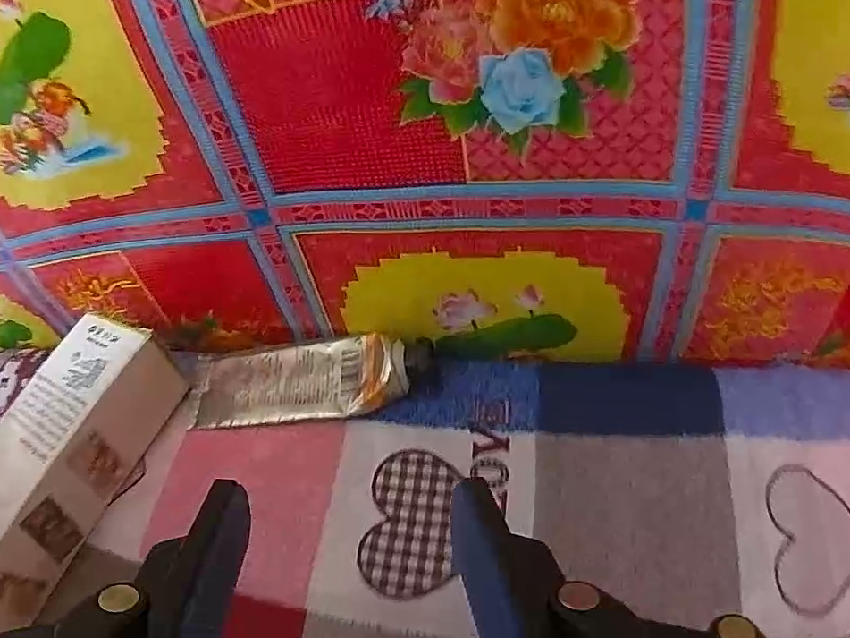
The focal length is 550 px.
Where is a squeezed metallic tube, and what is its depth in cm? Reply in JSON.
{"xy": [308, 382], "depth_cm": 22.4}
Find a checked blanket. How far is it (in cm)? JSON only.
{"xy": [621, 557], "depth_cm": 15.4}
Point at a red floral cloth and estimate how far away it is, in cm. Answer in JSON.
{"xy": [442, 20], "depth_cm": 11.9}
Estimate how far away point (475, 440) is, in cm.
19.6
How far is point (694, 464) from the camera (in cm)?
16.5
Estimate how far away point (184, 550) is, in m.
0.093
